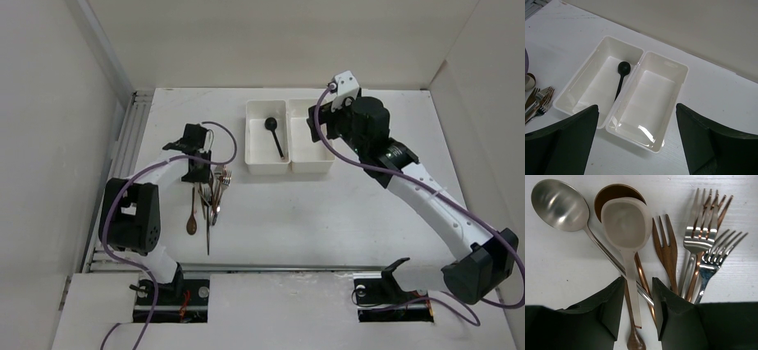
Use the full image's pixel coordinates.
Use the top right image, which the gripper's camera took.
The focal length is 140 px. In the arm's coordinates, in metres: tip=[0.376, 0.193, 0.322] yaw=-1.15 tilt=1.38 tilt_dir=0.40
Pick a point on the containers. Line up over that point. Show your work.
Containers: at (603, 40)
Spot straight below the gripper: (632, 140)
Offset right in the image ~ -0.100 m
Offset up in the image ~ 0.297 m
Image right, in the arm's axes = (cos(yaw), sin(yaw)) = (cos(-1.15), sin(-1.15)) = (0.408, -0.913)
Image up, in the arm's axes = (-sin(yaw), cos(yaw)) = (0.913, 0.408)
Move = offset right * image right + offset up * image up = -0.100 * (0.408, -0.913) + 0.297 * (0.913, 0.408) = (0.230, 0.212) m
New position = tip + move = (0.376, 0.193) + (0.230, 0.212) = (0.606, 0.405) m
Distance to move = sqrt(0.230**2 + 0.212**2) = 0.313 m
Lined up before moving (within 0.02 m)? 0.313 >= 0.02, so no
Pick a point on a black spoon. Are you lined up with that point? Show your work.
Black spoon: at (622, 71)
Spot straight below the gripper: (632, 140)
Offset right in the image ~ -0.038 m
Offset up in the image ~ 0.229 m
Image right, in the arm's axes = (cos(yaw), sin(yaw)) = (cos(-1.15), sin(-1.15)) = (0.408, -0.913)
Image up, in the arm's axes = (-sin(yaw), cos(yaw)) = (0.913, 0.408)
Move = offset right * image right + offset up * image up = -0.038 * (0.408, -0.913) + 0.229 * (0.913, 0.408) = (0.194, 0.128) m
New position = tip + move = (0.376, 0.193) + (0.194, 0.128) = (0.570, 0.321) m
Distance to move = sqrt(0.194**2 + 0.128**2) = 0.232 m
Lined up (within 0.02 m)? 0.232 >= 0.02, so no
